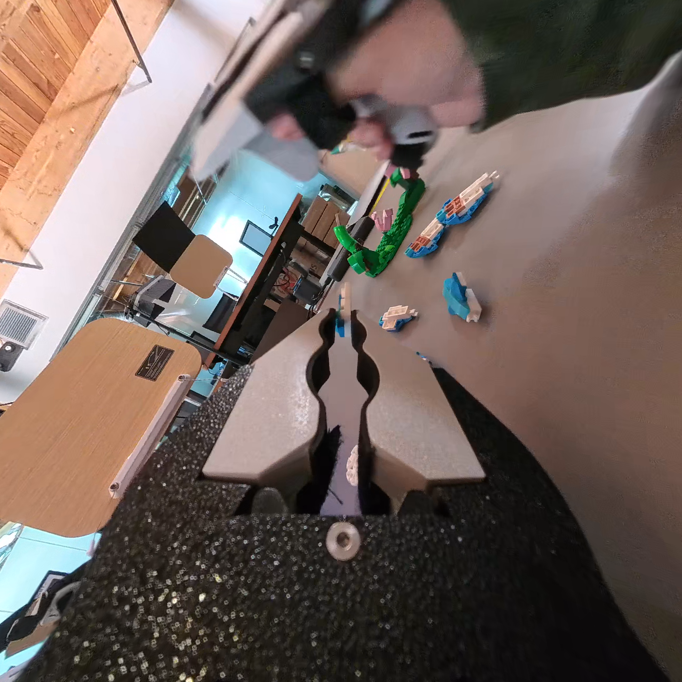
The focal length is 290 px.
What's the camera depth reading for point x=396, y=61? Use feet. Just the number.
0.4
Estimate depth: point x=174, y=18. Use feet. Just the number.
10.6
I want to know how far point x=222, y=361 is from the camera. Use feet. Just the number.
6.2
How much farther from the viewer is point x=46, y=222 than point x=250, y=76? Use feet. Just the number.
9.8
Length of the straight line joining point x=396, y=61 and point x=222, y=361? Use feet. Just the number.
6.4
